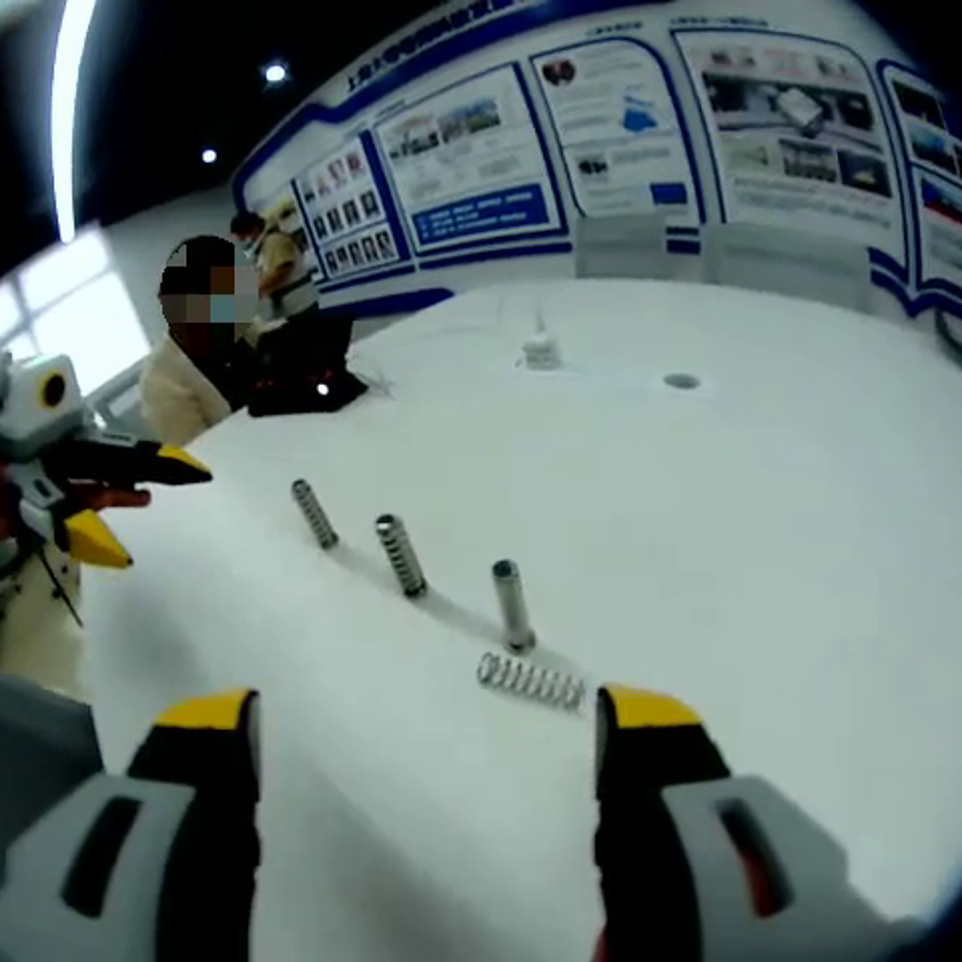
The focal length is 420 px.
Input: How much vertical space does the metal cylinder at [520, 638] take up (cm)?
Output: It's 5.7 centimeters tall.
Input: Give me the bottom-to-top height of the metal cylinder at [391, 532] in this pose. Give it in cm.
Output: Its top is 5.7 centimeters up.
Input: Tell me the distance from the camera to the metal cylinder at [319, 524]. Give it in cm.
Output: It's roughly 30.4 centimeters from the lens.
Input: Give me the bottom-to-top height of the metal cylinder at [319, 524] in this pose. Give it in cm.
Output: It stands 5.5 centimeters high.
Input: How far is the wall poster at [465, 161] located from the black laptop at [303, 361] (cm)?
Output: Looks like 220.1 centimeters.
